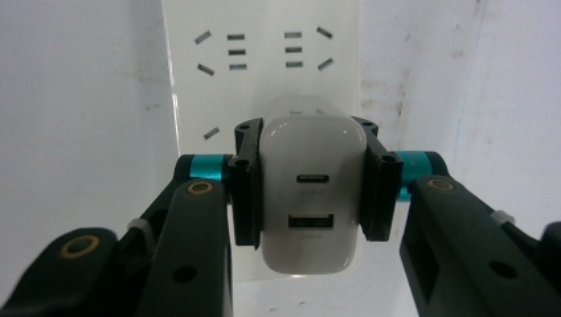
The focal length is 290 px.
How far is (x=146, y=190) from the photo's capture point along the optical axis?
16.0 cm

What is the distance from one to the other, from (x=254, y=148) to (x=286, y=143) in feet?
0.036

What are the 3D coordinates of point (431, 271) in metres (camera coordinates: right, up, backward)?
(0.036, -0.027, -0.067)

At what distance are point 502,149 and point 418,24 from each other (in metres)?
0.092

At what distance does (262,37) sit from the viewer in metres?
0.125

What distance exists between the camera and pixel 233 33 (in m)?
0.124

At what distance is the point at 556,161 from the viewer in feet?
0.586

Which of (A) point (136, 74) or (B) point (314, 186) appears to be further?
(A) point (136, 74)

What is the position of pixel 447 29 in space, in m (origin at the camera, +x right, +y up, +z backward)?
(0.094, 0.072, -0.160)

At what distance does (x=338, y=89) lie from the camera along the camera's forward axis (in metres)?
0.131

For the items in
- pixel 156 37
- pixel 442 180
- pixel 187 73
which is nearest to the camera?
pixel 442 180

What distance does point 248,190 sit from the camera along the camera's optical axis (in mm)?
84

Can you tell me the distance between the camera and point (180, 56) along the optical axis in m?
0.123

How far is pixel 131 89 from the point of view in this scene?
15.1 cm

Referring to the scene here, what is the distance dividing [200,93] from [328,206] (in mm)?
75

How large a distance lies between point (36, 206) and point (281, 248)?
0.479 ft

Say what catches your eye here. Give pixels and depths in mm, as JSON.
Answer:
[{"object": "white charger", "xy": [308, 198], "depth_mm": 94}, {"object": "power strip", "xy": [192, 85], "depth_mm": 126}]

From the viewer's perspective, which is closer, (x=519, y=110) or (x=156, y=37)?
(x=156, y=37)
